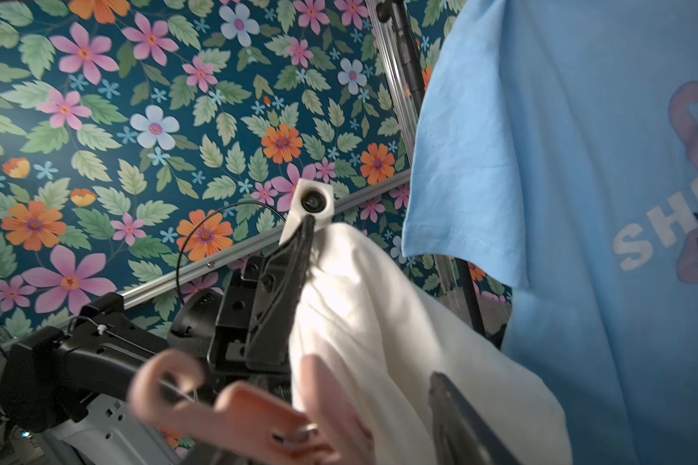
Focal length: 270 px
Query: Relative to the gripper, how far over to the left or right is the pink clothespin? Answer in a sentence.
Result: It comes to 1.1 centimeters to the left.
Query: how far ahead of the gripper tips is the light blue t-shirt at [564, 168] along its axis
Tell me briefly.
Result: Around 13.8 centimeters forward.
Query: How far above or below the gripper's pointing line does the light blue t-shirt sit in the in-hand camera? Tell me briefly.
Result: Should be 3.9 centimeters up.
Query: what's the side-to-side gap from the fingers to the light blue t-shirt
Tell me briefly.
Result: For the light blue t-shirt: 16.2 centimeters to the right.
